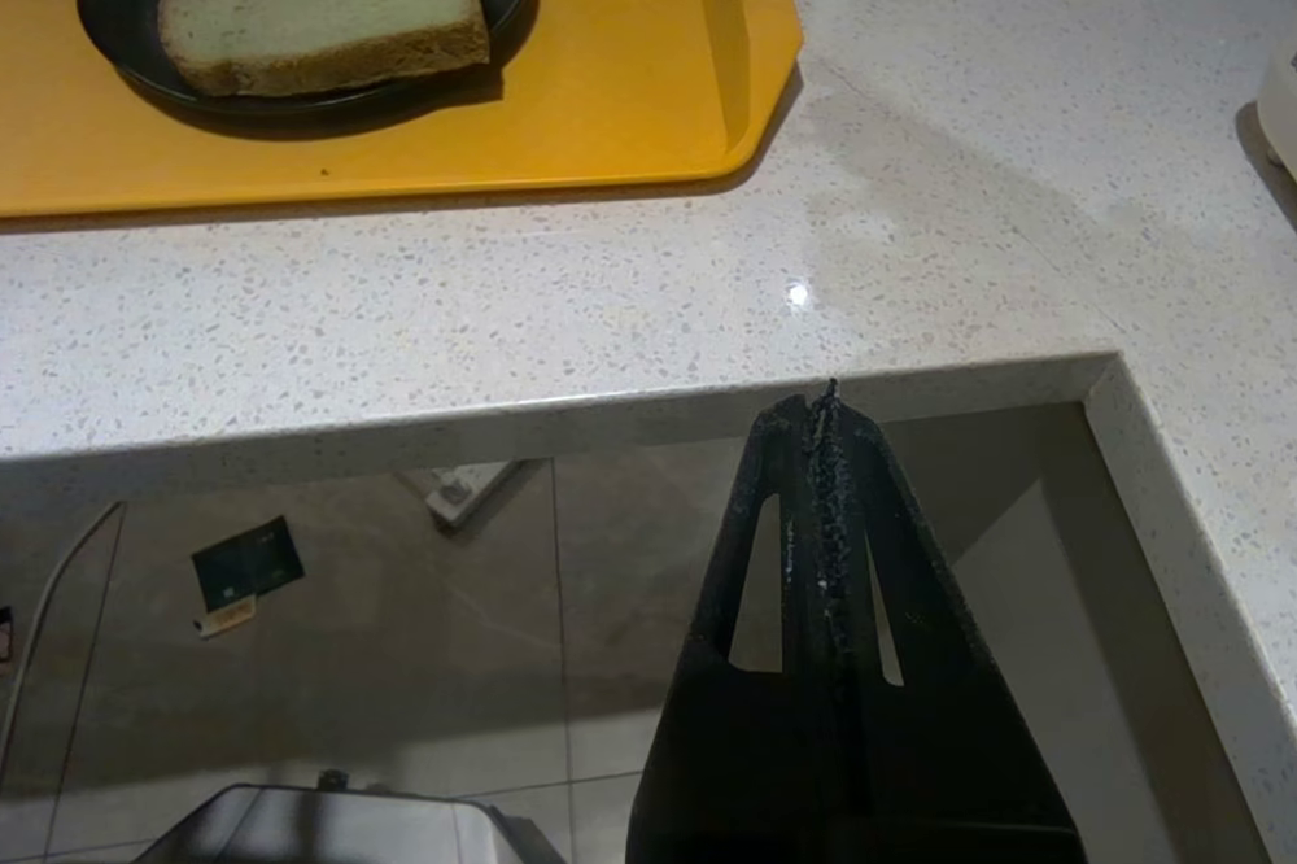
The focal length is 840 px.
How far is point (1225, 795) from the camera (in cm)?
34.3
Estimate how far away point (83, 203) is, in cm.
32.3
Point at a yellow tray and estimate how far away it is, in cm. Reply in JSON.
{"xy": [645, 79], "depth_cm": 39.3}
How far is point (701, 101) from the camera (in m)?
0.387
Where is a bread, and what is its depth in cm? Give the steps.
Pixel: (247, 47)
Edges: (164, 48), (488, 48)
Span in pixels = 488 − 164 = 324 px
Physical span ≈ 12.9 cm
Distance from the camera = focal length × physical span / span in pixels = 840 × 12.9 / 324 = 33.4 cm
